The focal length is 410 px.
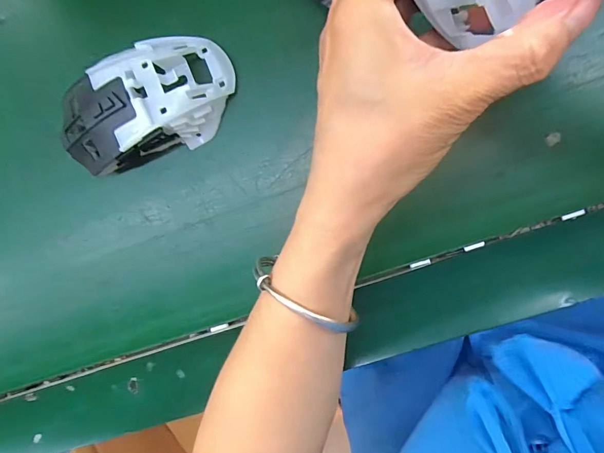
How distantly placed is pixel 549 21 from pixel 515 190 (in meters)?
0.146

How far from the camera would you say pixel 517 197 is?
26.2 cm

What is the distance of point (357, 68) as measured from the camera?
151mm

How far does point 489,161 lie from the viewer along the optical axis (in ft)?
0.845

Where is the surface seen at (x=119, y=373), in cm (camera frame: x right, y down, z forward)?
(-13.1, 10.6, 29.5)

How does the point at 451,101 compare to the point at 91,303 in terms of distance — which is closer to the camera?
the point at 451,101

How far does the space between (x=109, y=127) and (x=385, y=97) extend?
17.1 cm

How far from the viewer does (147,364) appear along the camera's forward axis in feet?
0.936

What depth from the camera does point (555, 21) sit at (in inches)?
5.25

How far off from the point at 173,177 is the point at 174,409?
16.2cm

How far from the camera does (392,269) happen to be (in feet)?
0.874

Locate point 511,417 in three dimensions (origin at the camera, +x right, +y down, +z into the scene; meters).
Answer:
(0.105, 0.096, 0.206)

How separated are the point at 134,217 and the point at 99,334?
0.309ft

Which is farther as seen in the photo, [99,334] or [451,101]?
[99,334]

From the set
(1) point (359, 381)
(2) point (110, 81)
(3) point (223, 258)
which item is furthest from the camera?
(1) point (359, 381)

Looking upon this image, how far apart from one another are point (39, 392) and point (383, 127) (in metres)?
0.305

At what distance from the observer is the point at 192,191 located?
0.274 meters

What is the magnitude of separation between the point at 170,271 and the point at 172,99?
11.5cm

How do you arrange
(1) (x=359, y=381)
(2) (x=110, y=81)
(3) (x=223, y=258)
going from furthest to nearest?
(1) (x=359, y=381) → (3) (x=223, y=258) → (2) (x=110, y=81)

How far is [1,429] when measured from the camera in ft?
1.012

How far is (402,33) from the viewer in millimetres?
148

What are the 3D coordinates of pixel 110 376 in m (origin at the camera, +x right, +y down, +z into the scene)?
(-0.137, 0.107, 0.294)
